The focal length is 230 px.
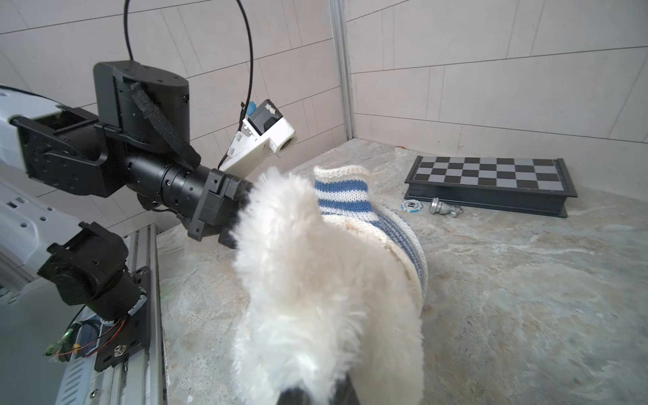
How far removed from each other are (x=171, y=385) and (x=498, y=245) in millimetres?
503

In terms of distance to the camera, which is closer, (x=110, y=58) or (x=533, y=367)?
(x=533, y=367)

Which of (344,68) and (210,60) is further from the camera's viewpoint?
(344,68)

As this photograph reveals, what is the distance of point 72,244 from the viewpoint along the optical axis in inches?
12.26

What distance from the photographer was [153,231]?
2.059 feet

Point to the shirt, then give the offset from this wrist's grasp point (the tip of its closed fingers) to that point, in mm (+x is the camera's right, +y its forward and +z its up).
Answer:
(346, 196), offset (26, 74, 65)

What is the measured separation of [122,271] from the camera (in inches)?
15.25

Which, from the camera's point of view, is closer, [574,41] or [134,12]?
[574,41]

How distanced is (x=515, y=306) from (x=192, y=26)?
823 mm

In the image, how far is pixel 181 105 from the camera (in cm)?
21.5

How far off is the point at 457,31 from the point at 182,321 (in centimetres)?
75.8

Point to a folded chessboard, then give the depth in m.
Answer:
[491,179], 0.420 m

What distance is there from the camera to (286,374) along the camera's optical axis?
0.227 ft

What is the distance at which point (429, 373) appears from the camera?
0.25 meters

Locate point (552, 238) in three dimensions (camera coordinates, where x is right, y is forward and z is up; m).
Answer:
(0.363, 0.343, -0.027)

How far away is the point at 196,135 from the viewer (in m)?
0.65

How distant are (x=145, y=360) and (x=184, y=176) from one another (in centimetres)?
27.9

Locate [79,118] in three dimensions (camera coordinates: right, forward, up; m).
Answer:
(-0.233, 0.229, 0.094)

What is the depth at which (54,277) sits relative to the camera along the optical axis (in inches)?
11.67
